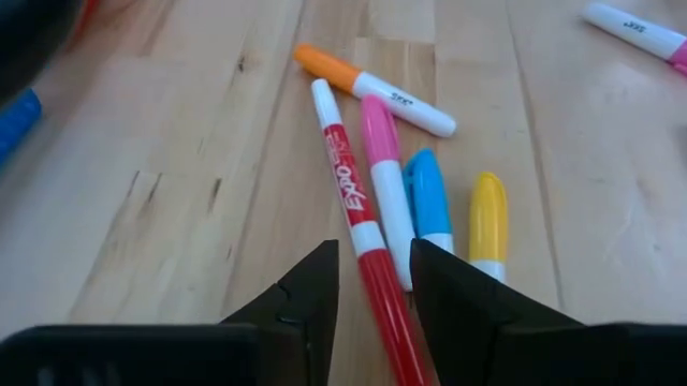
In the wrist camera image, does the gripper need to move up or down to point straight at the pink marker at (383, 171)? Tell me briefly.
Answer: Should be up.
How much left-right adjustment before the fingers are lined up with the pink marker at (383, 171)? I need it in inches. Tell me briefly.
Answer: For the pink marker at (383, 171): 0.2 in right.
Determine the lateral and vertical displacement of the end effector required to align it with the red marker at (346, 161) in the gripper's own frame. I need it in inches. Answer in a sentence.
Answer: It's 0.4 in left and 0.8 in up in the gripper's frame.
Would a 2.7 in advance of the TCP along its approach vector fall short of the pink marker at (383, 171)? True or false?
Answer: false
